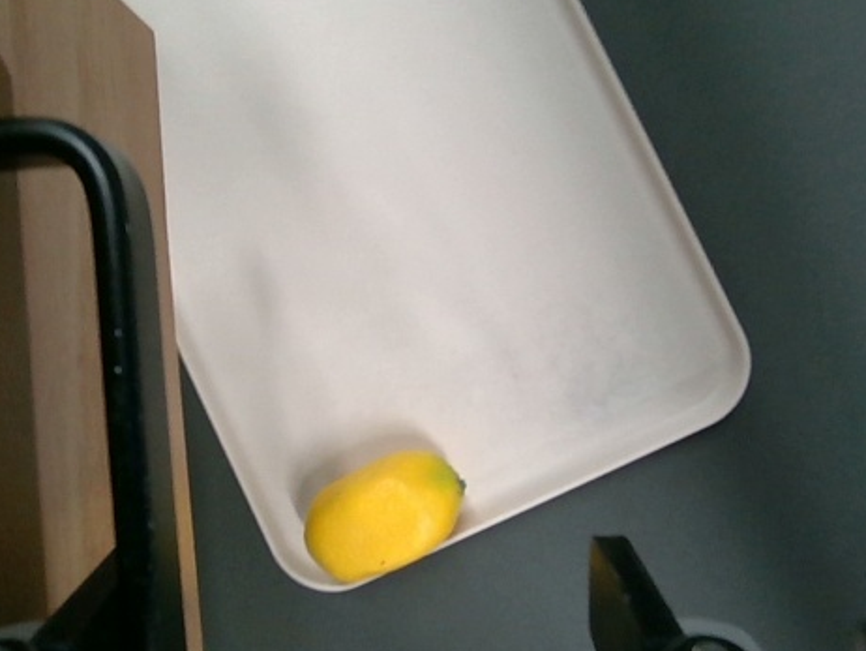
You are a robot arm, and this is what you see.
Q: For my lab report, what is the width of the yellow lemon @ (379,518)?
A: 2.0in
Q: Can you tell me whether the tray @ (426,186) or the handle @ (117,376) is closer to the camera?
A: the handle
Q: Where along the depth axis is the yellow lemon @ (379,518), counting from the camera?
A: 13.5in
